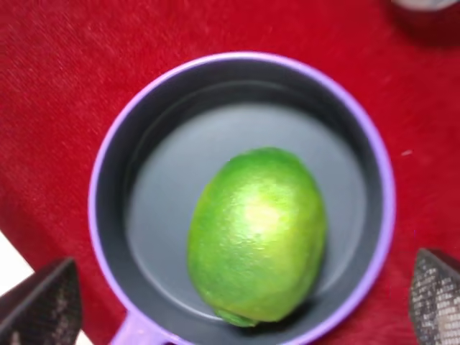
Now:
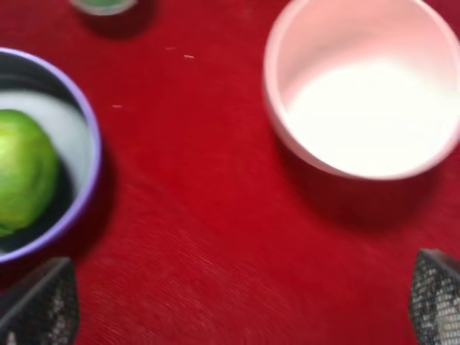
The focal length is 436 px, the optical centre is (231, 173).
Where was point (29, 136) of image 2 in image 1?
[307, 211]
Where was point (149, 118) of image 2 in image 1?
[449, 178]
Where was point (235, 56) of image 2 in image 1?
out of view
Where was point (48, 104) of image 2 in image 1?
[314, 133]
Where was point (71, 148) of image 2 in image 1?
[333, 202]
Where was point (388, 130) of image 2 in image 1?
out of view
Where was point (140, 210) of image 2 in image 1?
[407, 309]
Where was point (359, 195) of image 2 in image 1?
out of view
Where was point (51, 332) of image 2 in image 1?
on the gripper
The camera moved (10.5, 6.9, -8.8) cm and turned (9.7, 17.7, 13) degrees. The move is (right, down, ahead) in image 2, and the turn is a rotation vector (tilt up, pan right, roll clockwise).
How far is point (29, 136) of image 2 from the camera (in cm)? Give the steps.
In image 1: (307, 211)
Lens distortion: small
With the camera's turn undone = (307, 211) rotated by (-9.7, -17.7, -13) degrees = (188, 283)
Shift in x = 188 - 29 = 159 px
Pixels from centre = 188 - 231 = -43 px
Depth = (focal length · move right - pixels from centre · move ahead) / shift = (436 · 10.5 - (-43) · (-8.8)) / 159 = (4578 - 378.4) / 159 = 4199.6 / 159 = 26.4 cm
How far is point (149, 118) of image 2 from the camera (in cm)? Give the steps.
In image 1: (449, 178)
Lens distortion: small
With the camera's turn undone = (449, 178) rotated by (-9.7, -17.7, -13) degrees = (305, 218)
Shift in x = 305 - 149 = 156 px
Pixels from centre = 305 - 231 = 74 px
Depth = (focal length · move right - pixels from centre · move ahead) / shift = (436 · 10.5 - 74 · (-8.8)) / 156 = (4578 - (-651.2)) / 156 = 5229.2 / 156 = 33.5 cm
